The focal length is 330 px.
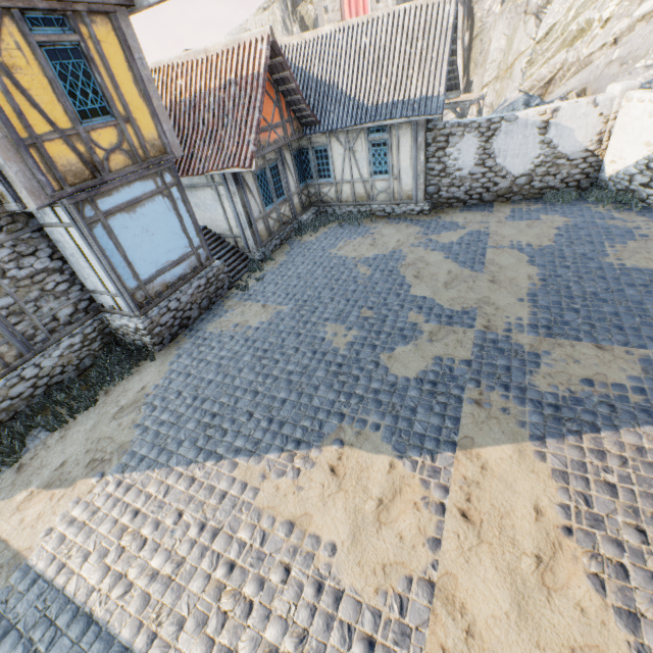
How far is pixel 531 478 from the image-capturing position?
4.73 metres

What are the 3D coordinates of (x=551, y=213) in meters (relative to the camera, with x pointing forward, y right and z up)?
(11.25, 7.75, 3.88)

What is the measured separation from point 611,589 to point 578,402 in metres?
2.71

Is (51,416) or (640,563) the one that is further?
(51,416)

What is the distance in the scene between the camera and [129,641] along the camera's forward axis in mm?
4051

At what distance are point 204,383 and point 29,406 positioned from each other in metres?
4.20

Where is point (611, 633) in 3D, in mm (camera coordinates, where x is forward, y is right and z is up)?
(3418, 2985, -3210)

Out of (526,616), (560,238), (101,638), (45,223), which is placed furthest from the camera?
(560,238)

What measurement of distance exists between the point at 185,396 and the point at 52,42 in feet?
24.1

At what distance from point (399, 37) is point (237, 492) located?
14.5 metres

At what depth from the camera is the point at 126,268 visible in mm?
7934

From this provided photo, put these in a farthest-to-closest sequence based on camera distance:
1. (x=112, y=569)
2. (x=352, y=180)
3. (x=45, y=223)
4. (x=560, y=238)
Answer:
1. (x=352, y=180)
2. (x=560, y=238)
3. (x=45, y=223)
4. (x=112, y=569)

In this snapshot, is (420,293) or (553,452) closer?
(553,452)

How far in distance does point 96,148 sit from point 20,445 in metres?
6.45

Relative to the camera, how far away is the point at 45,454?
665cm

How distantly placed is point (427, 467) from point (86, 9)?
1080 cm

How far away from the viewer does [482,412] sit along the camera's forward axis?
5.70m

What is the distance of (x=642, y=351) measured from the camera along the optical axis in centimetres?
613

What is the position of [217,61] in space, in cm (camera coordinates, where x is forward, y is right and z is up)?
(1012, -337, 821)

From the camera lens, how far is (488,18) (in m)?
31.5

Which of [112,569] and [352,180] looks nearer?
[112,569]

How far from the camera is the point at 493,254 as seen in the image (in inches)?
385

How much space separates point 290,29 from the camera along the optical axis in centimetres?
3997
